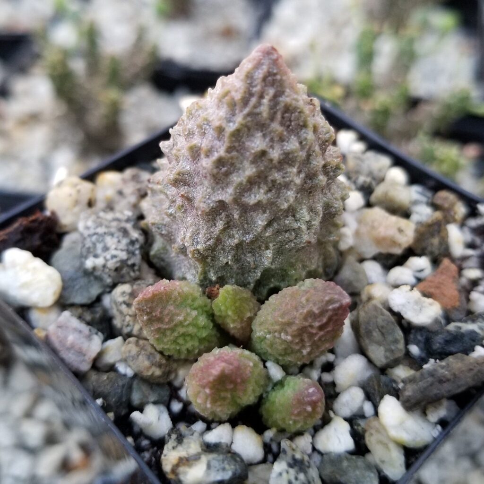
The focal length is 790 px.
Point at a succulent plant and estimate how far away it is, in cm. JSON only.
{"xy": [250, 184], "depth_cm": 10.1}
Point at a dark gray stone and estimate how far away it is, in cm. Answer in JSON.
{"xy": [75, 272], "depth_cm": 11.9}
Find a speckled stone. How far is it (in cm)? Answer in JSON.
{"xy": [111, 246], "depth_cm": 11.6}
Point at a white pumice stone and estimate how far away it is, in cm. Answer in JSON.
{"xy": [405, 424], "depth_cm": 10.4}
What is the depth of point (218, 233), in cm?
10.5
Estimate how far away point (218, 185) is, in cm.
10.2
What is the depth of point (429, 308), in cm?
11.1
